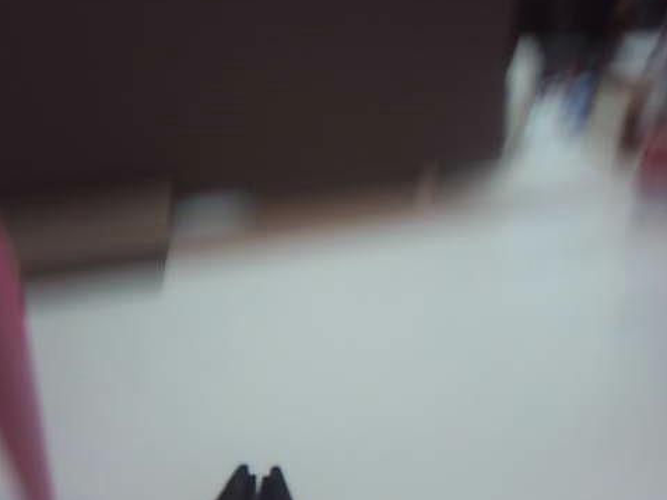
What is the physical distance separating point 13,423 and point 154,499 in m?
0.156

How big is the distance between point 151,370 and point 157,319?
3.72 inches

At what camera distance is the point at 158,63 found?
71.2 cm

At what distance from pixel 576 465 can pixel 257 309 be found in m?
0.338

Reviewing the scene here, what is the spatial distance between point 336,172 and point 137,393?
380 millimetres

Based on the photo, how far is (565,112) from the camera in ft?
3.605

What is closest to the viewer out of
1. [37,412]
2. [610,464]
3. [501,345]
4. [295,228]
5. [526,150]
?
[37,412]

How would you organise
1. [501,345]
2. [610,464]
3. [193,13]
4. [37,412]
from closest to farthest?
[37,412], [610,464], [501,345], [193,13]

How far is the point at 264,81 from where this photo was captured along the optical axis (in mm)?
735

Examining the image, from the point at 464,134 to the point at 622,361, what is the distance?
0.372 m

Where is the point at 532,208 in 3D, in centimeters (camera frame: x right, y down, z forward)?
(24.9, -5.2, 80.6)

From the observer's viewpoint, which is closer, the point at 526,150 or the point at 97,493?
the point at 97,493

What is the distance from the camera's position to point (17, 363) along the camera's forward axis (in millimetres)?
300

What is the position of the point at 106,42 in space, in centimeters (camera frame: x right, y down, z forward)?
(-24.9, -22.8, 69.5)

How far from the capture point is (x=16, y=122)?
724mm

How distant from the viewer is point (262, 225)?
2.703ft

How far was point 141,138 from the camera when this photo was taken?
750mm

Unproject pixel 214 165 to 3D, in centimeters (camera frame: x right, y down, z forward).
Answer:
(-14.6, -10.4, 77.6)

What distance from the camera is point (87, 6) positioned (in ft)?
2.216

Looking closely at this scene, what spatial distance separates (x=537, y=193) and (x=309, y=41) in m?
0.361

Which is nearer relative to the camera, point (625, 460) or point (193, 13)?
point (625, 460)

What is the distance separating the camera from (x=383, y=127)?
77.8 centimetres

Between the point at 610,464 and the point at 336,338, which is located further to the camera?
the point at 336,338
